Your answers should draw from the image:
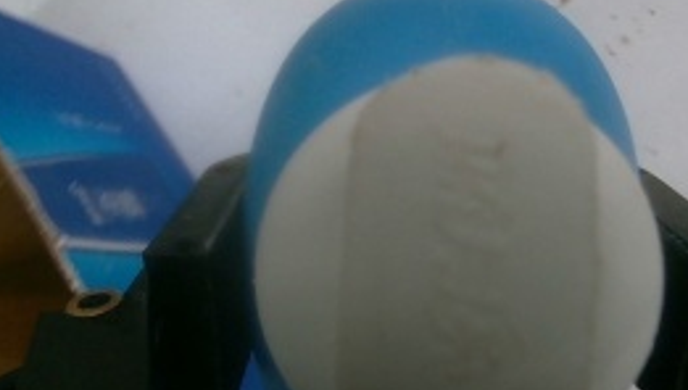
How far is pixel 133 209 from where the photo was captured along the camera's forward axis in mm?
289

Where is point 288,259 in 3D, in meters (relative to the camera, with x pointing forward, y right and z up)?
(0.065, -0.006, -0.007)

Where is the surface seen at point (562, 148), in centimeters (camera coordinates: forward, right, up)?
(6.1, 2.4, 0.5)

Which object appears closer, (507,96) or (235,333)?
(507,96)

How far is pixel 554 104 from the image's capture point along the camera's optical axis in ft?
0.20

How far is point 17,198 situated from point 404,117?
0.846ft

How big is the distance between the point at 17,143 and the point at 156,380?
0.691 feet

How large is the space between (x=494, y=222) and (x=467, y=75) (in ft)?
0.05

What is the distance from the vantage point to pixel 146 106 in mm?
384

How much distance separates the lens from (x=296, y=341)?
2.58 inches

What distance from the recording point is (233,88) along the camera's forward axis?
37.6cm

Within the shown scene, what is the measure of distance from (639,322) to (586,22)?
0.31 metres

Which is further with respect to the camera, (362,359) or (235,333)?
(235,333)

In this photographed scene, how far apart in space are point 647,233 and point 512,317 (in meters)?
0.02

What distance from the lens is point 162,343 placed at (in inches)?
2.97

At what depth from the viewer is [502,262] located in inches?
2.39

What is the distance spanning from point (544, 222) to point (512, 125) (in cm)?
1.1

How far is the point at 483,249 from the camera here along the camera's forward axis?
0.199 ft

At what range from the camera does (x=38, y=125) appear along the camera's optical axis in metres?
0.26

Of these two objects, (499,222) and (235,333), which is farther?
(235,333)

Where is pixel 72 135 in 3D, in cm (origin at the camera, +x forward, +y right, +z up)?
(28.0, -13.1, 2.9)
